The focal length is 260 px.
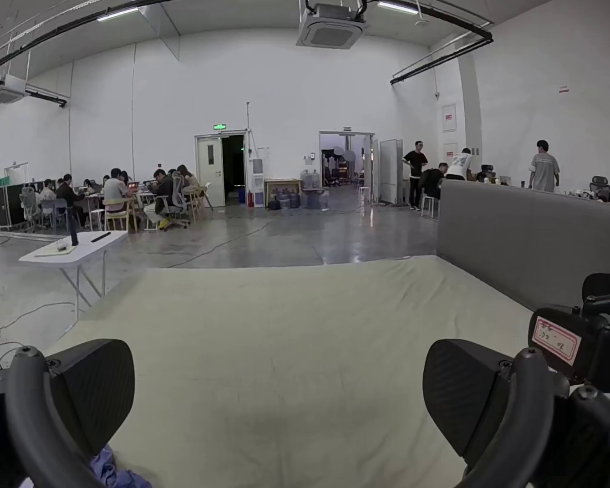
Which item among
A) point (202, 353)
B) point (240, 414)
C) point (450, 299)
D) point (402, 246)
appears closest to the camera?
point (240, 414)

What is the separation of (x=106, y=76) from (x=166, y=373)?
881.7 centimetres

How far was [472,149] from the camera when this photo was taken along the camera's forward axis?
6466 mm

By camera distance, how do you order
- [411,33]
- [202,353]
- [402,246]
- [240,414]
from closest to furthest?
[240,414]
[202,353]
[402,246]
[411,33]

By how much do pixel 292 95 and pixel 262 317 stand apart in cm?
698.9

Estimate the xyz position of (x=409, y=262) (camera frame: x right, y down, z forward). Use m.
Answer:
(0.666, 0.130, 1.579)

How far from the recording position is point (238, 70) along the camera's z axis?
5925 millimetres

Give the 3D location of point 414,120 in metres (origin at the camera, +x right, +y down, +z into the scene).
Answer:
(3.615, -3.829, 7.239)

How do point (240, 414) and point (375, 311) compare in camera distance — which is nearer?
point (240, 414)

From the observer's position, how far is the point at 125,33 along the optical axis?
4223mm

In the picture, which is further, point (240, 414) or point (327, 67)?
point (327, 67)

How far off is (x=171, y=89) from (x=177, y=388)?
7.688 metres

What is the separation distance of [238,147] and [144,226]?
151.36 inches

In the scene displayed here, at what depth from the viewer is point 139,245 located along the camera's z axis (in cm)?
345.7

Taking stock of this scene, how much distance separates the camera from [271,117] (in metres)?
6.517

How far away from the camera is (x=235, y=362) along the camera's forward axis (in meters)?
0.757

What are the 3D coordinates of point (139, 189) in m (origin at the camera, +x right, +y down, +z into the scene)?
(-3.237, -1.019, 4.285)

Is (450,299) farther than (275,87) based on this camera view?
No

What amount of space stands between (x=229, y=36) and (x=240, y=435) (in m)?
8.302

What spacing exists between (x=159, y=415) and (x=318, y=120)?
293.11 inches

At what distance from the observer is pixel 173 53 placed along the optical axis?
5022mm

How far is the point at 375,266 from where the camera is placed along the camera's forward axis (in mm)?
1544

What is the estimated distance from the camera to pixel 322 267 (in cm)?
155.7
